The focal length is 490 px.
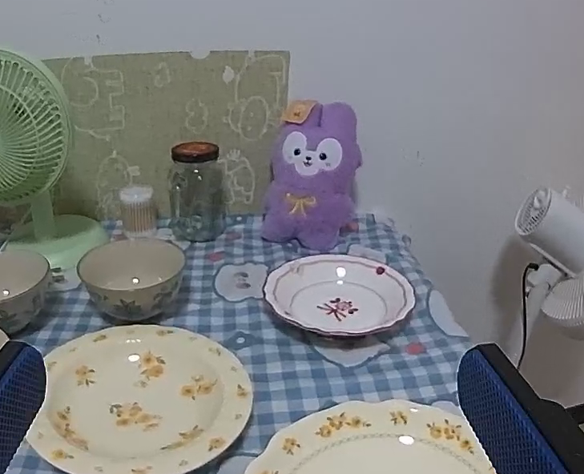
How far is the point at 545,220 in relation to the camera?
0.70m

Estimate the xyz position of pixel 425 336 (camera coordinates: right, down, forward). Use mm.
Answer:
(152, 113, 538)

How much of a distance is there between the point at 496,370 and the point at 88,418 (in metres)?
0.39

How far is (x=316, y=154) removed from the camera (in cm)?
71.2

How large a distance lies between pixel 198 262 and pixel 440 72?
498mm

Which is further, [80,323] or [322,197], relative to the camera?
[322,197]

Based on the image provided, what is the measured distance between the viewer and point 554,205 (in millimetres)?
702

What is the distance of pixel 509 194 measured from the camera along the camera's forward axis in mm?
883

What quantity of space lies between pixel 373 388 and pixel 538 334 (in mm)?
789

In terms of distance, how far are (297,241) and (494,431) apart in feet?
2.16

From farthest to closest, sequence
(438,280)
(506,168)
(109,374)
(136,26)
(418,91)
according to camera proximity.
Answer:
(438,280) > (506,168) > (418,91) > (136,26) > (109,374)

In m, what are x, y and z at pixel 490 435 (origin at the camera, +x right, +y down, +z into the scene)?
(0.044, 0.043, 0.095)

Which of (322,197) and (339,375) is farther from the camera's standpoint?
(322,197)

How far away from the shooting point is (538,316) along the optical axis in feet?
2.67

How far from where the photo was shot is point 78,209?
79.3cm

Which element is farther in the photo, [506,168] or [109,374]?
[506,168]

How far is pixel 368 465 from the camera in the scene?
14.28 inches

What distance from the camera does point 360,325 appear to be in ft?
1.81

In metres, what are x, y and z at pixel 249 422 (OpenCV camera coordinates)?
(-0.036, 0.166, 0.418)

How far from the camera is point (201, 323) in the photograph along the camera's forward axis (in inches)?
21.83

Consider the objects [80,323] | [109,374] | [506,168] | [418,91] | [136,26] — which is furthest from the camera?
[506,168]

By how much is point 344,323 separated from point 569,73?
0.66 metres

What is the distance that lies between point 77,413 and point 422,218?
676mm
